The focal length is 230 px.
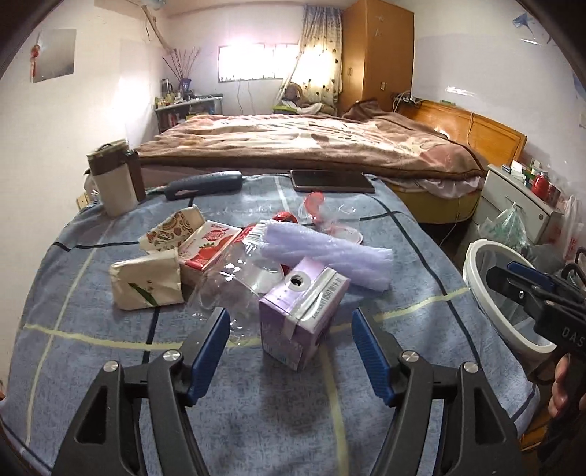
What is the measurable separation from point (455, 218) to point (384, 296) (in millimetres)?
961

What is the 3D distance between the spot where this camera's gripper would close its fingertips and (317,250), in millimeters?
55

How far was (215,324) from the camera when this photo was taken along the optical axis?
3.84 inches

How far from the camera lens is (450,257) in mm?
1026

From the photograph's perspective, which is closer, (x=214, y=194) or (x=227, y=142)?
(x=214, y=194)

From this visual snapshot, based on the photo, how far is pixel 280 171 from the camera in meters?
0.70

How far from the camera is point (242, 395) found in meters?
0.14

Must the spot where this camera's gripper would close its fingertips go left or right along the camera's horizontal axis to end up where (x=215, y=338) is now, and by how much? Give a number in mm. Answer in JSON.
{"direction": "left", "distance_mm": 33}

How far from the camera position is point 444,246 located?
101.3 cm

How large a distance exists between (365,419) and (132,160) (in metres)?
0.44

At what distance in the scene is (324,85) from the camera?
7.134ft

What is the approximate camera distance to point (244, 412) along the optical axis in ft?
0.42

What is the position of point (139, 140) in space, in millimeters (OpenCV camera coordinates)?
(-1460, -1096, 1627)

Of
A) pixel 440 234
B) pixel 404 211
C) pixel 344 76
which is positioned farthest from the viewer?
pixel 344 76

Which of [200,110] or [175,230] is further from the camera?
[200,110]

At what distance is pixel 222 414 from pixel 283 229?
14.5 centimetres

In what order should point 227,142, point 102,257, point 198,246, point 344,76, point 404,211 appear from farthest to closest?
point 344,76 → point 227,142 → point 404,211 → point 102,257 → point 198,246

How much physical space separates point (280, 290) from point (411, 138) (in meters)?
1.44

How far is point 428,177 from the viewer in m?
0.77

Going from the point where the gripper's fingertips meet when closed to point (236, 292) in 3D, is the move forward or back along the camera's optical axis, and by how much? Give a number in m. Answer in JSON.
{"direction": "forward", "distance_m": 0.027}

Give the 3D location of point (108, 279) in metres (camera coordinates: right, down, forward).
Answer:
(-0.226, 0.033, 0.214)

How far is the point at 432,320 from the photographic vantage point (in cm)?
18.5

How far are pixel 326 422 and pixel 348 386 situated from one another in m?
0.03

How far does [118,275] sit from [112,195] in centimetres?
21.8

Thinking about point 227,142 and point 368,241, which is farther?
point 227,142

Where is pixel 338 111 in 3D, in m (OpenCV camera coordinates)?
(0.604, -1.745, 2.338)

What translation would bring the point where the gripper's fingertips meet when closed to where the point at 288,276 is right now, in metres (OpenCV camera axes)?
(0.000, -0.020, 0.009)
